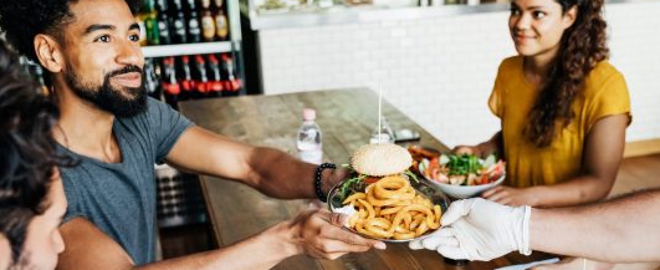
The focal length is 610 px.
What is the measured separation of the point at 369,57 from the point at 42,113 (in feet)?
11.9

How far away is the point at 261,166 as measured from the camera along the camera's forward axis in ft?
7.32

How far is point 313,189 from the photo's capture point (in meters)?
2.13

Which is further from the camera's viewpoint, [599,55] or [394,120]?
[394,120]

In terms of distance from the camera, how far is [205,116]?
3167mm

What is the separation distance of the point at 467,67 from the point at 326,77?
1.13 m

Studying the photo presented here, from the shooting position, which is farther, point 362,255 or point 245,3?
point 245,3

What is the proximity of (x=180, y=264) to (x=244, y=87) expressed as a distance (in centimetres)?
295

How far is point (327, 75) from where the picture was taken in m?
4.52

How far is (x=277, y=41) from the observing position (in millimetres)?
4320

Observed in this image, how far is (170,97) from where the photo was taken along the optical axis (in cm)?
428

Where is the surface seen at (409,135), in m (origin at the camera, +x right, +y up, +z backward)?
(0.36, 0.00, -2.75)

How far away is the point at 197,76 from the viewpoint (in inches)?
173

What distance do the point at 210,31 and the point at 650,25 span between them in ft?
11.4

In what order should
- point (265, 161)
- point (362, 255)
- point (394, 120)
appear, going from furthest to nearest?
point (394, 120)
point (265, 161)
point (362, 255)

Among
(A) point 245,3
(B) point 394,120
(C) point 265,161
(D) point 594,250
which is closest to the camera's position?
(D) point 594,250

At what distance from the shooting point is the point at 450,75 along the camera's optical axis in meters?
4.74

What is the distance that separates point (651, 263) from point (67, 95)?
69.9 inches

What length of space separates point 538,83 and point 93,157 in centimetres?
174

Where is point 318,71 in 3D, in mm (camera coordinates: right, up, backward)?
(-79, 462, -4492)

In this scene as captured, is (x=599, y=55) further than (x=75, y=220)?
Yes

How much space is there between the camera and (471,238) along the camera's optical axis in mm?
1624

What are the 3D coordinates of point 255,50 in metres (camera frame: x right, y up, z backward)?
(-0.55, 0.62, -4.56)
